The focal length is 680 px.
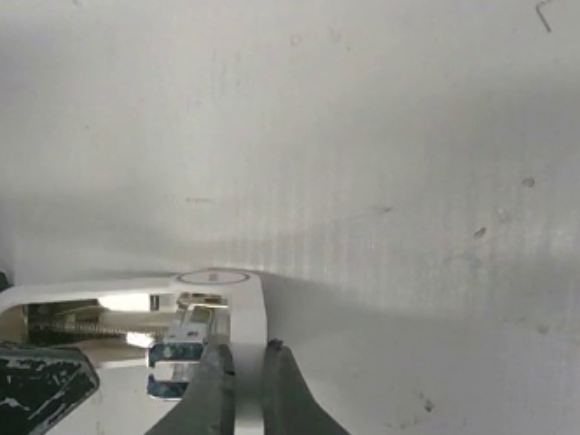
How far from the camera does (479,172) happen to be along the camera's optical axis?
175mm

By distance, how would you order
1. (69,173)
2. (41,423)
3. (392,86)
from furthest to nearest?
(69,173) → (392,86) → (41,423)

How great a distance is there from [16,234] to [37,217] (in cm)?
1.2

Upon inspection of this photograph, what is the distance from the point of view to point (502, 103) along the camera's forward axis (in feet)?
0.570

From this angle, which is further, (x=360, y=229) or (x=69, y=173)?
(x=69, y=173)

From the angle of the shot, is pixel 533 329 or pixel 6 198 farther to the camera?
pixel 6 198

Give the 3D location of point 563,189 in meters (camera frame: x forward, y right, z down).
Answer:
(0.167, 0.065, -0.006)

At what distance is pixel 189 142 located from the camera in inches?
8.40

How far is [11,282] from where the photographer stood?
0.245m

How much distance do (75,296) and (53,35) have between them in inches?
4.11

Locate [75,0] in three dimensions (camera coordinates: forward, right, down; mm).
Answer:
(236, -73, -74)

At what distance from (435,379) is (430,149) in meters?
0.060

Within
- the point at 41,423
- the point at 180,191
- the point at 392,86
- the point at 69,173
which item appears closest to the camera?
the point at 41,423

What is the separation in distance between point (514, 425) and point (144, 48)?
0.518ft

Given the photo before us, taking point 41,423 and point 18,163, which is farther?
point 18,163

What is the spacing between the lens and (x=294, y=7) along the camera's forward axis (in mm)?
200

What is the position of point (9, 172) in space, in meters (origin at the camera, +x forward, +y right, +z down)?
(0.247, -0.103, -0.017)

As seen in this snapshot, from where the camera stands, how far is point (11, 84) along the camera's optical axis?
24.8 cm

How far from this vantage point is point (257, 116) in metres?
0.203

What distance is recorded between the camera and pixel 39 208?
0.240 meters

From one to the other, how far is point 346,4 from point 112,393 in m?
0.143

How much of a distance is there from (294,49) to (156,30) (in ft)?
0.165

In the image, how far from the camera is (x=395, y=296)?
0.183 m
